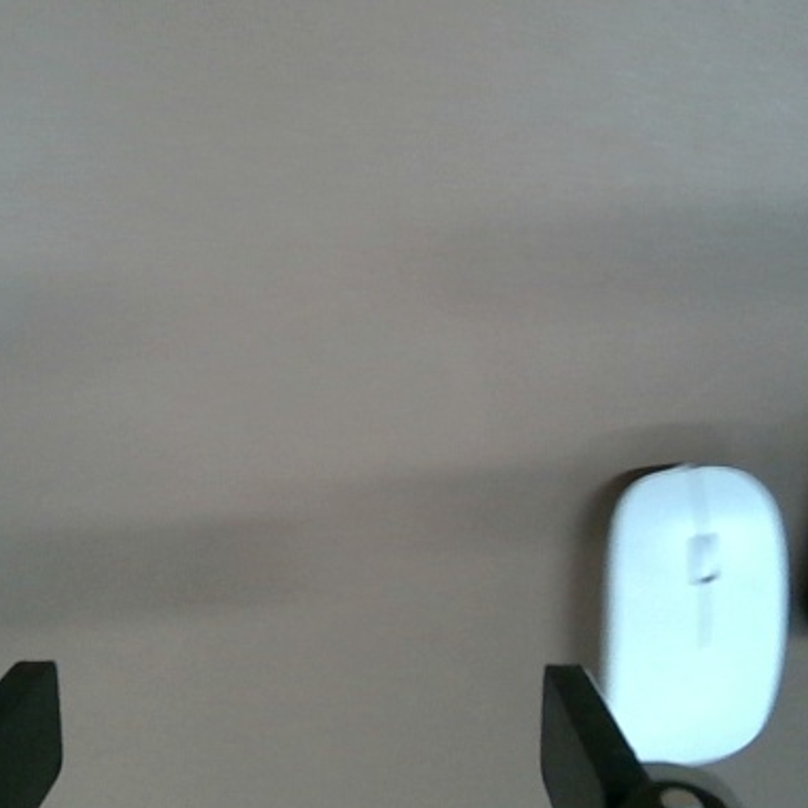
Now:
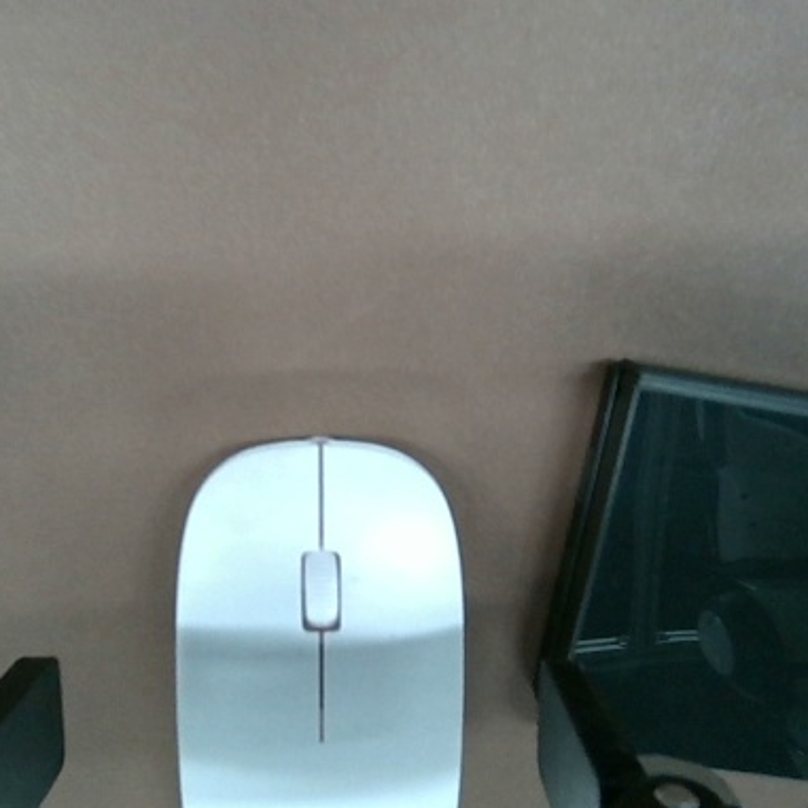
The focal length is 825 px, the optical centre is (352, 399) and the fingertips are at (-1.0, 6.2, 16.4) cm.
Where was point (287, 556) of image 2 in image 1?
[681, 538]
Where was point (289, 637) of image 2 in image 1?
[682, 586]
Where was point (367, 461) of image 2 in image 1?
[724, 478]
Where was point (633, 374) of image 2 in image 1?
out of view
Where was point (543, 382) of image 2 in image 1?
out of view
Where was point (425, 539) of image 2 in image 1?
[760, 527]
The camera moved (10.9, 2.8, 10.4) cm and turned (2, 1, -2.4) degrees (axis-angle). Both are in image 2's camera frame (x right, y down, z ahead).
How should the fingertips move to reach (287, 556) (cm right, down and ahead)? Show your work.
Match in image 1: (681, 538)
Lens distortion: small
With the camera's turn undone = (681, 538) rotated by (-2, -1, 2.4) degrees = (660, 580)
Shift in x = 660 − 287 = 373 px
Pixels from centre = 660 − 352 = 308 px
Depth = (focal length × move right − pixels from centre × move ahead) ÷ shift = (825 × 10.9 − 308 × 10.4) ÷ 373 = (8992.5 − 3203.2) ÷ 373 = 5789.3 ÷ 373 = 15.5 cm
Right of the camera = (x − centre x) × depth ÷ focal length = (287 − 352) × 15.5 ÷ 825 = -1.2 cm
Down from the camera = (y − centre y) × depth ÷ focal length = (556 − 399) × 15.5 ÷ 825 = 2.9 cm
Offset = (right, down, depth) − fingertips = (-1.2, 2.9, 15.5) − (-1.0, 6.2, 16.4) = (-0.2, -3.3, -0.9) cm
Between the fingers? no
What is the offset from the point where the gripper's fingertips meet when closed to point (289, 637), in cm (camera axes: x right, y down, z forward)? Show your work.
Match in image 1: (682, 586)
Lens distortion: small
With the camera's turn undone = (682, 586) rotated by (-2, -1, 2.4) degrees = (660, 629)
Shift in x = 660 − 289 = 371 px
Pixels from centre = 660 − 352 = 308 px
Depth = (focal length × move right − pixels from centre × move ahead) ÷ shift = (825 × 10.9 − 308 × 10.4) ÷ 371 = (8992.5 − 3203.2) ÷ 371 = 5789.3 ÷ 371 = 15.6 cm
Right of the camera = (x − centre x) × depth ÷ focal length = (289 − 352) × 15.6 ÷ 825 = -1.2 cm
Down from the camera = (y − centre y) × depth ÷ focal length = (637 − 399) × 15.6 ÷ 825 = 4.5 cm
Offset = (right, down, depth) − fingertips = (-1.2, 4.5, 15.6) − (-1.0, 6.2, 16.4) = (-0.2, -1.7, -0.8) cm
Between the fingers? maybe
